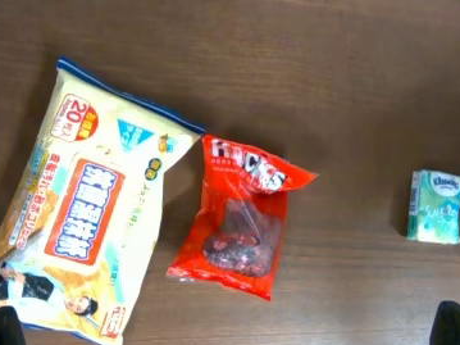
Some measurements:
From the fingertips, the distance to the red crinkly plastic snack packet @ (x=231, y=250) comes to 0.268m.
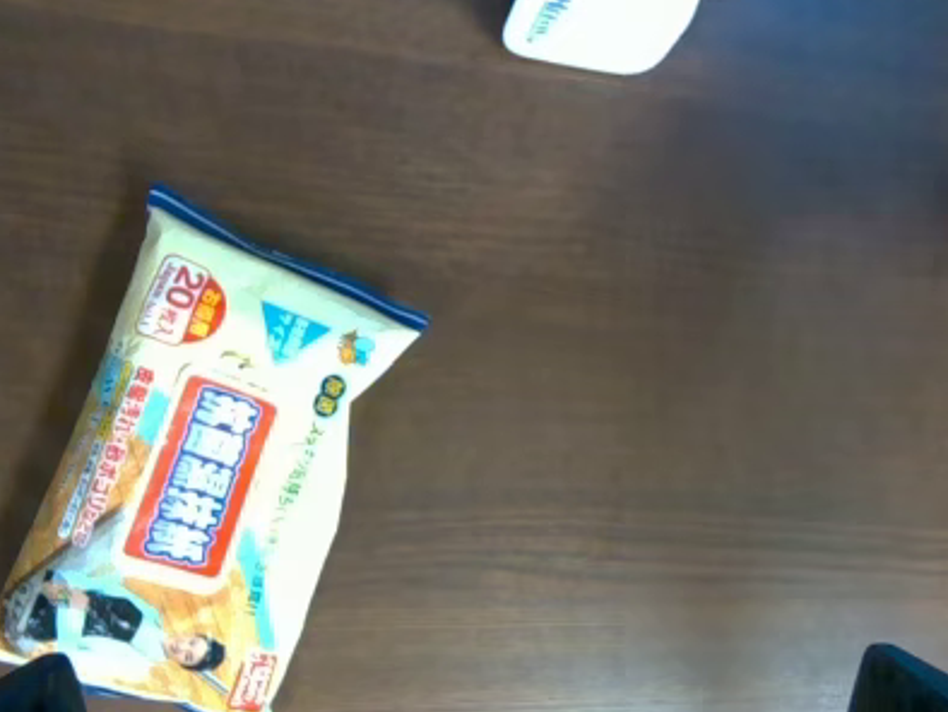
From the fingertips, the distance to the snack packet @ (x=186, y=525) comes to 0.282m.
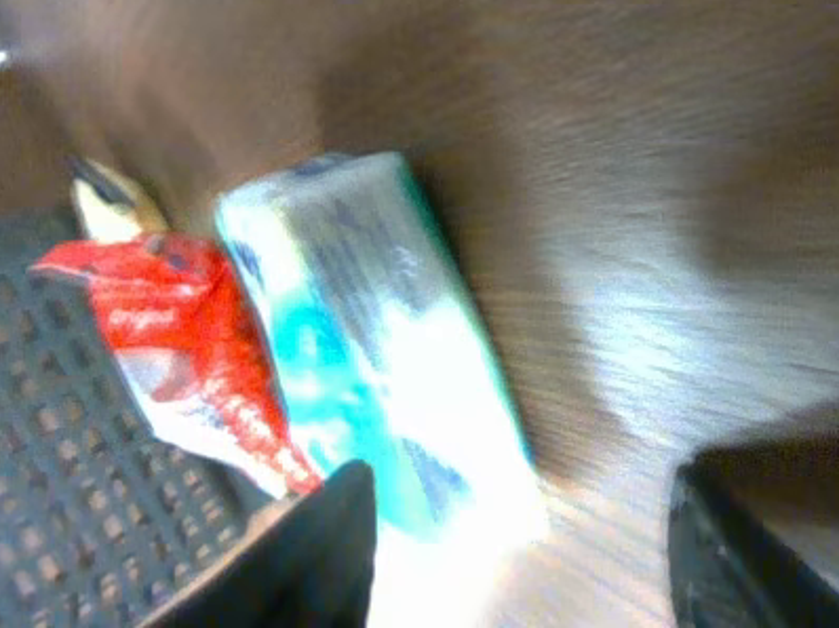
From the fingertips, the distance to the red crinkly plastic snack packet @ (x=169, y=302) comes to 0.226m.
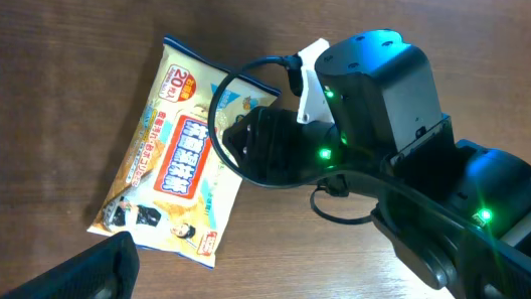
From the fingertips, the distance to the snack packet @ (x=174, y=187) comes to 0.284m.
